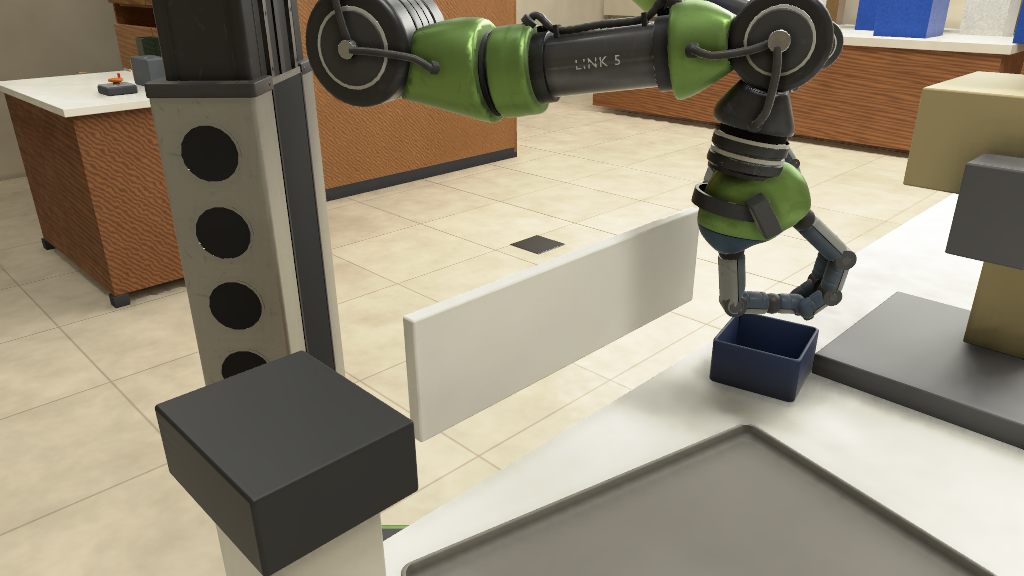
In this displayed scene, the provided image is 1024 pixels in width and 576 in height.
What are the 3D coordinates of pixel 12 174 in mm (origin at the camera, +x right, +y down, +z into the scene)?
(-3414, -776, 5031)

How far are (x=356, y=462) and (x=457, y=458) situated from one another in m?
1.82

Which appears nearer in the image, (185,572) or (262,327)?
(262,327)

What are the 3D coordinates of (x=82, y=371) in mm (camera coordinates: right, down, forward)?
(-1500, 292, 2570)

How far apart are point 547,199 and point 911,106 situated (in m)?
2.83

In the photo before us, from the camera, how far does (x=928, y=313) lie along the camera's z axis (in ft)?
2.92

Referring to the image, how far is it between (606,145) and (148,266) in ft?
12.19

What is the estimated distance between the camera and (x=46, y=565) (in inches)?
67.89

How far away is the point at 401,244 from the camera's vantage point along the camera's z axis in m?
3.75

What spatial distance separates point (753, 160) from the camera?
1.855ft

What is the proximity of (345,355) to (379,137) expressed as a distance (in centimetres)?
228.6

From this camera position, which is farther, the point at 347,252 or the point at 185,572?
the point at 347,252

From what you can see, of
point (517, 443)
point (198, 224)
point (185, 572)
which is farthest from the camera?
point (517, 443)

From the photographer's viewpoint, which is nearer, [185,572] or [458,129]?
[185,572]

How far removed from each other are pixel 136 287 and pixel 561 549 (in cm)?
301.6

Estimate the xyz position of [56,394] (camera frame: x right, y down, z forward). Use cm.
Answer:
(-150.4, 35.2, 243.0)

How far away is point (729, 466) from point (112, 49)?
5815 mm

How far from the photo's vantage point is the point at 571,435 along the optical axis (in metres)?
0.70

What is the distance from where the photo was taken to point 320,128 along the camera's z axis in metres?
4.30

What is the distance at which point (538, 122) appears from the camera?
676.8 cm

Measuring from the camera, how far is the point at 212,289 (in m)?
0.88

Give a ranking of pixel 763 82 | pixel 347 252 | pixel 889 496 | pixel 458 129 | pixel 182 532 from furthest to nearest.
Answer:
pixel 458 129, pixel 347 252, pixel 182 532, pixel 889 496, pixel 763 82

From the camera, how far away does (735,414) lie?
28.96 inches
